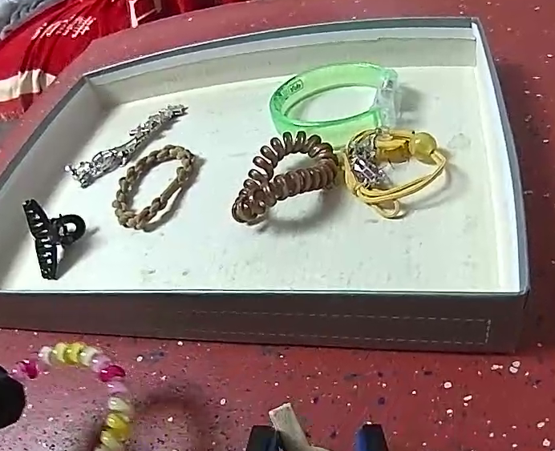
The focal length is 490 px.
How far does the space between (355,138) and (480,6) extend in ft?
0.764

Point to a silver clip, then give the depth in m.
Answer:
[126,145], 0.307 m

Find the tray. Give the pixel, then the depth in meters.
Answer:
[246, 321], 0.175 meters

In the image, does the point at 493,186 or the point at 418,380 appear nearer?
the point at 418,380

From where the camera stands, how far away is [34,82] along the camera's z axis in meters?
0.992

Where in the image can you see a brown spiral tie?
(282, 177)

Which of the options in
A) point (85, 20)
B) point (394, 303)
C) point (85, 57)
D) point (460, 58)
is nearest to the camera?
point (394, 303)

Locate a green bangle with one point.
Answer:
(334, 97)

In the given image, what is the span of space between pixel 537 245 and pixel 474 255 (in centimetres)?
3.0

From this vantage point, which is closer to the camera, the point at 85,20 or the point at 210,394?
the point at 210,394

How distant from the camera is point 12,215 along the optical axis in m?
0.291

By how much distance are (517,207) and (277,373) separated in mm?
107

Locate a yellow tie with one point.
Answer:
[399,165]

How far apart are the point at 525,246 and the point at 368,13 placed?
30.9cm

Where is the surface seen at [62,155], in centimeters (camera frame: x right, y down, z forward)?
(-15.7, -5.7, 33.7)

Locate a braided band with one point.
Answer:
(158, 189)

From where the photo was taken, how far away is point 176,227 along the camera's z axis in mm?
245

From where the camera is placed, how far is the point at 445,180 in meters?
0.220

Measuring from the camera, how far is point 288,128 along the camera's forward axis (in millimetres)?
262

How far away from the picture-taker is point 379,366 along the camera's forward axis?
0.169 metres

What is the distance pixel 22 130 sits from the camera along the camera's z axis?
42.7 centimetres

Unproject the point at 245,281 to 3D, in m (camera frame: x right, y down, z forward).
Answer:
(-0.013, 0.024, 0.209)

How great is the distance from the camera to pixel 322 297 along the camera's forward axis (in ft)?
0.502
